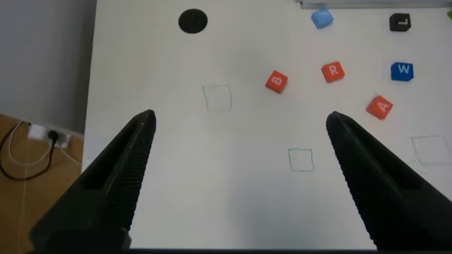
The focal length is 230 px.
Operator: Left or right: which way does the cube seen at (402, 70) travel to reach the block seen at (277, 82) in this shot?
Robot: left
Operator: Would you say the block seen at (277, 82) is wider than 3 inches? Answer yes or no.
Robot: No
